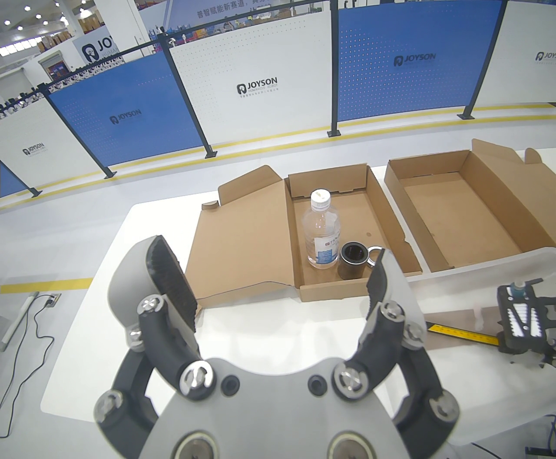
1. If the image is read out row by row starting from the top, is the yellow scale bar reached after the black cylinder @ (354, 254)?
yes
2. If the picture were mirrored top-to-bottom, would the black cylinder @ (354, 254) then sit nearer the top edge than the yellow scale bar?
no
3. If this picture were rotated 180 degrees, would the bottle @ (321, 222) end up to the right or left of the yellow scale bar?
right
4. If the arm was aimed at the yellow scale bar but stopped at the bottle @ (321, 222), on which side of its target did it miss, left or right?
left
